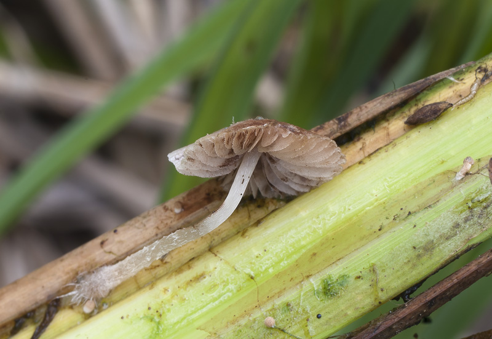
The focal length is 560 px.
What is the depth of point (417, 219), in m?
0.036
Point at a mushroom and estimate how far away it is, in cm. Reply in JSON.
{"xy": [242, 174], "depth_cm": 3.6}
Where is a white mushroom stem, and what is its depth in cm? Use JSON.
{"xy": [166, 243], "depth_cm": 3.8}
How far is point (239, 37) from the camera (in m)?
0.049
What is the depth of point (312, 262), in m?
0.036
